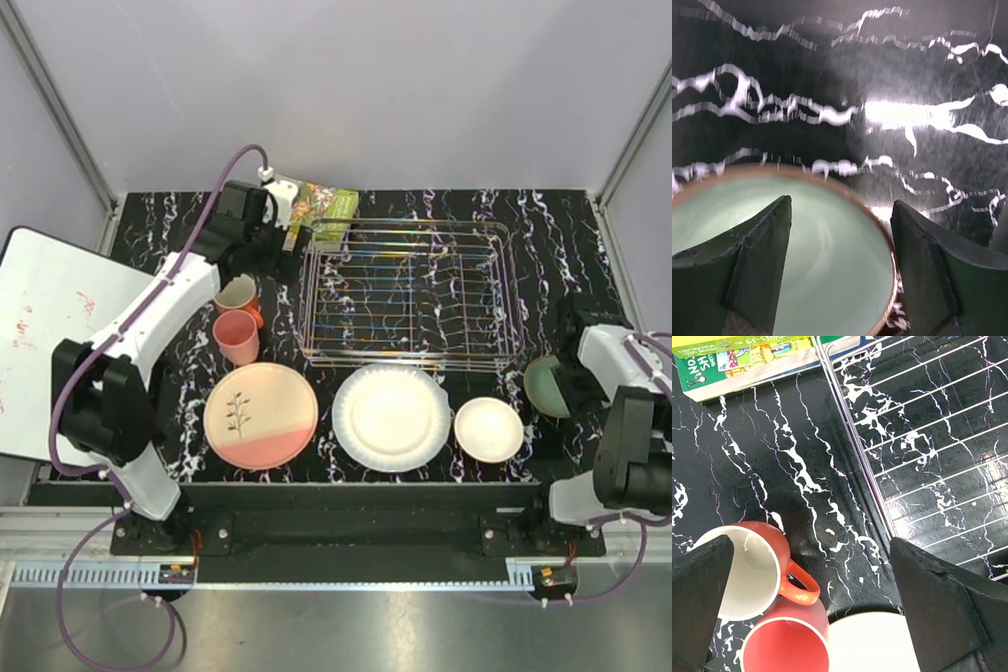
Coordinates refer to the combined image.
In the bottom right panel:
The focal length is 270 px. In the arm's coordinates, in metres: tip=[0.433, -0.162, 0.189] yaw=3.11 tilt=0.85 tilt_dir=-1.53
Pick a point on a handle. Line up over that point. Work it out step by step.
Handle: at (808, 580)
Spot straight below the gripper: (825, 520)
Offset right in the picture ≈ -0.014 m
Offset up in the picture ≈ -0.059 m
Picture right, in the arm's axes = (cos(yaw), sin(yaw)) = (cos(3.11), sin(3.11)) = (-1.000, 0.032)
Picture up, in the arm's axes = (-sin(yaw), cos(yaw)) = (-0.032, -1.000)
Move = offset right · picture right + offset up · picture up = -0.014 · (-1.000, 0.032) + (-0.059) · (-0.032, -1.000) = (0.016, 0.059) m
Goal = tip + move = (0.433, -0.162) + (0.016, 0.059) = (0.449, -0.103) m
Length of the move = √(0.016² + 0.059²) = 0.061 m
Lined up before the move (within 0.02 m)? 0.061 ≥ 0.02, so no
